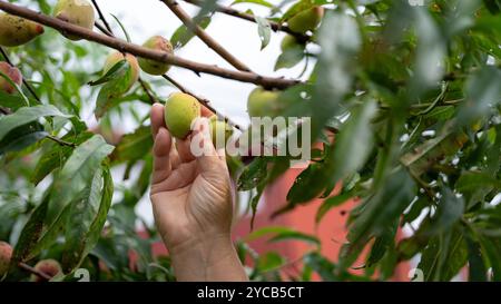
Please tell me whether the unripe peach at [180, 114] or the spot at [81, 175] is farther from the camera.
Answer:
the unripe peach at [180, 114]
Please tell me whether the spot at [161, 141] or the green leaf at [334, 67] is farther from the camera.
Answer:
the spot at [161, 141]
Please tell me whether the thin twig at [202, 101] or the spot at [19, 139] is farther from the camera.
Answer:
the thin twig at [202, 101]
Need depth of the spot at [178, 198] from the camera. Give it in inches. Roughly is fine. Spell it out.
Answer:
forty-five inches
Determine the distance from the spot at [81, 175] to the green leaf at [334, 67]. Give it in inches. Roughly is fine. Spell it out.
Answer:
ten inches
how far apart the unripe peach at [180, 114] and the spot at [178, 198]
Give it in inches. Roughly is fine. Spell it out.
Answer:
five inches
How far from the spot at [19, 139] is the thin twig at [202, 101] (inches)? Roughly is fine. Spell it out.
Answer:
eight inches
